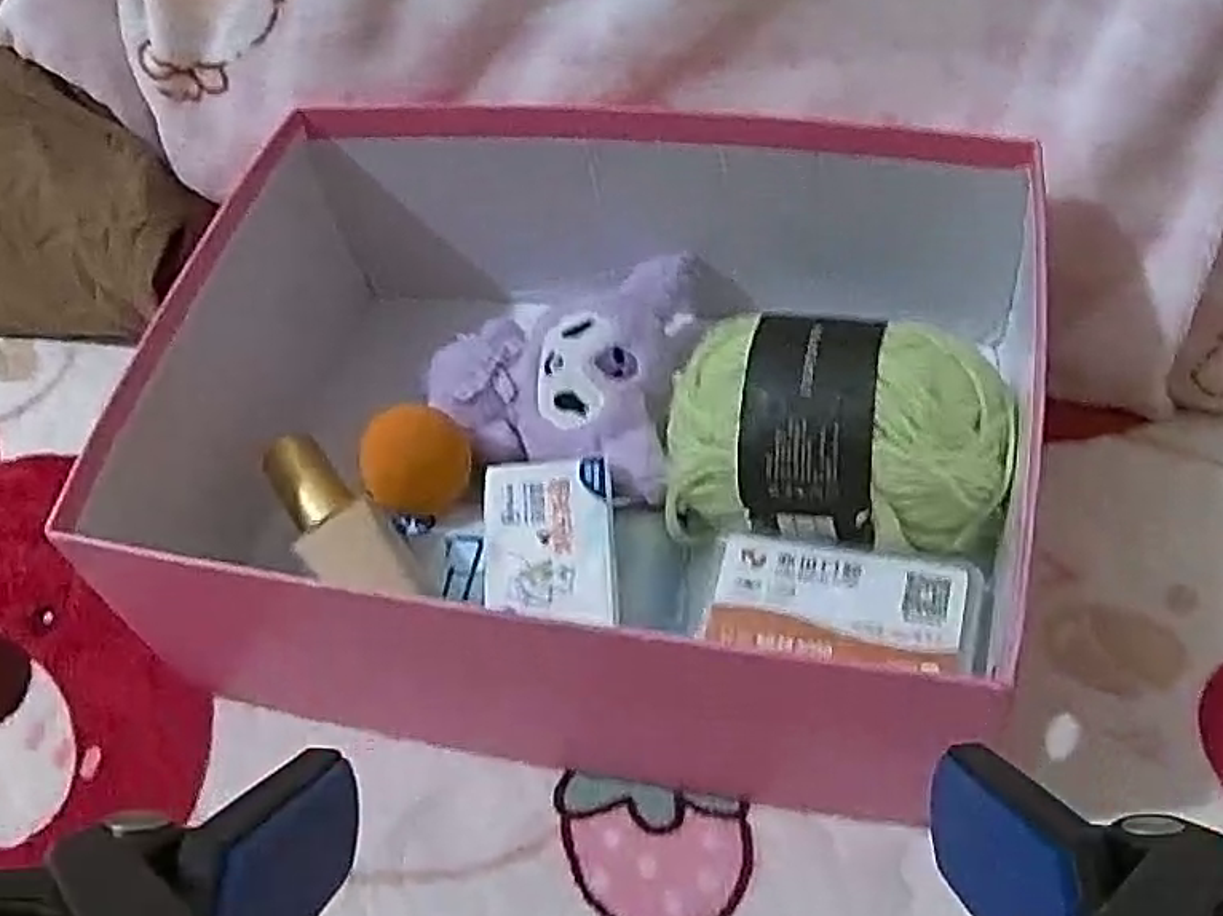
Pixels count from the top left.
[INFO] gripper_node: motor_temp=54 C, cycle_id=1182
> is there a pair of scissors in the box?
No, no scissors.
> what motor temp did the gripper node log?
54 C
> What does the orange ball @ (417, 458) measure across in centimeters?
4.5 centimeters
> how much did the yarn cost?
Can't tell the yarn's price from the photo.
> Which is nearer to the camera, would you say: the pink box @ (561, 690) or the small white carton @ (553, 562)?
the pink box
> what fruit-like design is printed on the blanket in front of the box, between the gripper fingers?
A pink strawberry with pale dots
